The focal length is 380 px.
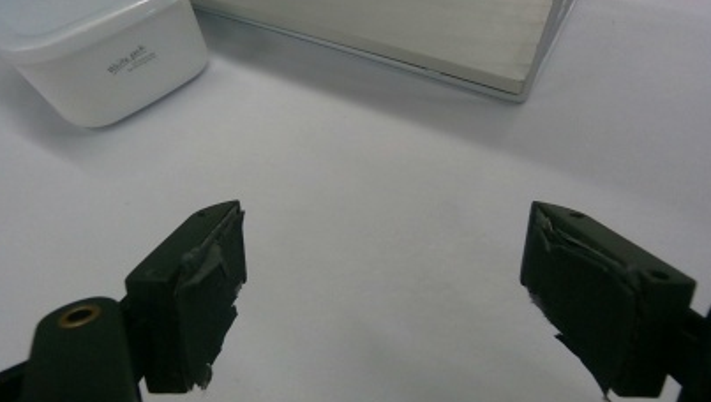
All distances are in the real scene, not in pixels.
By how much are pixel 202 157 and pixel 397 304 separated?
0.145 meters

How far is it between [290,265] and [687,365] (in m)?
0.146

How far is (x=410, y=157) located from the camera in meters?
0.215

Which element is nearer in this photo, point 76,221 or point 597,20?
point 76,221

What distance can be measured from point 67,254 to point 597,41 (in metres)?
0.347

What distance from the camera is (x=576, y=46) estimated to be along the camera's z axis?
259 millimetres

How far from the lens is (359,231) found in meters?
0.190

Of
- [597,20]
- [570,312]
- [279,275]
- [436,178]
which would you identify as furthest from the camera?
[597,20]

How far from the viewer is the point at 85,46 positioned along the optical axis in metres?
0.209

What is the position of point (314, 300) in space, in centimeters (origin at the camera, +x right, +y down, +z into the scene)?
(-1.8, 4.5, 17.1)

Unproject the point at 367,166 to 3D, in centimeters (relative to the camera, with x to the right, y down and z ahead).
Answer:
(0.7, -1.9, 21.3)

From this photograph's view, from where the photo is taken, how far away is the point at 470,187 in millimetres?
200

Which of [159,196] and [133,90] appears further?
[133,90]

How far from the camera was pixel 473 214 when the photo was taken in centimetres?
19.1

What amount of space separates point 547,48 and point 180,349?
0.256 meters

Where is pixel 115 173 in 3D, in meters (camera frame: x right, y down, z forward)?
(-0.143, -0.016, 0.225)

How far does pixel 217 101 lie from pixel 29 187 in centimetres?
12.3

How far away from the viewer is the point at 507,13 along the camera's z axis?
10.47 inches

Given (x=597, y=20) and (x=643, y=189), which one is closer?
(x=643, y=189)

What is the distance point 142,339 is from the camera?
0.066m

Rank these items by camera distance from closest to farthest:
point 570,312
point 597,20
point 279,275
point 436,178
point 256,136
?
point 570,312
point 279,275
point 436,178
point 256,136
point 597,20

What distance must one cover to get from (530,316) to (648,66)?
0.194 metres

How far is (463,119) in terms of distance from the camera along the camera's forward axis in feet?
0.752
